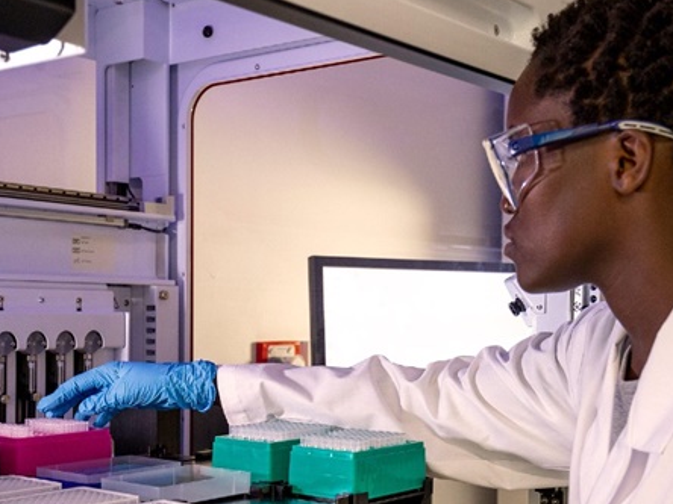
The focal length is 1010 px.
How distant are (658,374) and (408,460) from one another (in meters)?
0.46

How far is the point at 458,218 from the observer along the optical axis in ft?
12.6

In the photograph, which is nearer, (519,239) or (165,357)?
(519,239)

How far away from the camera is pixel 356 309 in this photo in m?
2.91

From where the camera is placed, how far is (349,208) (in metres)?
3.27

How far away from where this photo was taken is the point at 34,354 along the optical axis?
2194 millimetres

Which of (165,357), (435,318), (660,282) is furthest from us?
(435,318)

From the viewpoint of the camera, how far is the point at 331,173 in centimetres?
321

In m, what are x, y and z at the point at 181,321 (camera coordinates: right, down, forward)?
(-0.41, 0.19, 2.72)

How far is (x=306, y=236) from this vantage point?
10.3 feet

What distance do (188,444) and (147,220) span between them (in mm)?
593

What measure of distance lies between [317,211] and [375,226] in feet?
0.90

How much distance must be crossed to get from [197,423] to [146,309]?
32cm

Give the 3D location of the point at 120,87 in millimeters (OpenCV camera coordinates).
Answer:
(-610, -467, 2877)

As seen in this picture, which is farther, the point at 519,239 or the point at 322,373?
the point at 322,373

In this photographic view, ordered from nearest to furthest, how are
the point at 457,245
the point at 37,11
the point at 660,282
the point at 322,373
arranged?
the point at 37,11
the point at 660,282
the point at 322,373
the point at 457,245

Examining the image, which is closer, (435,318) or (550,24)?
(550,24)

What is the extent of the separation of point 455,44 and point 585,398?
0.57 meters

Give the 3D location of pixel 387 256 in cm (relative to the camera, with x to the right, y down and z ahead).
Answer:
(17, 2, 343)

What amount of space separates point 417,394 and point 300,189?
1364 millimetres

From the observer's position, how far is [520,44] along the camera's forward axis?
1.61 metres

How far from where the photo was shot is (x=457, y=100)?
3916 millimetres

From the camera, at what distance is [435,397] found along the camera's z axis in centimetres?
186
